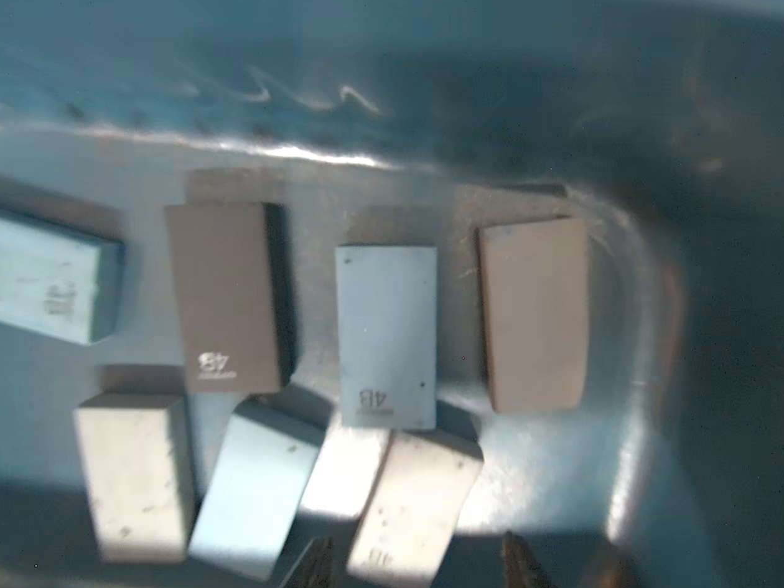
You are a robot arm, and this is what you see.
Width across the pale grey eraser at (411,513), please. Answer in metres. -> 0.025 m
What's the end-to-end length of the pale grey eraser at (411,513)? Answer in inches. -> 1.8 in
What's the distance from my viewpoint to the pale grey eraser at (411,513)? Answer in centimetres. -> 11.5 cm
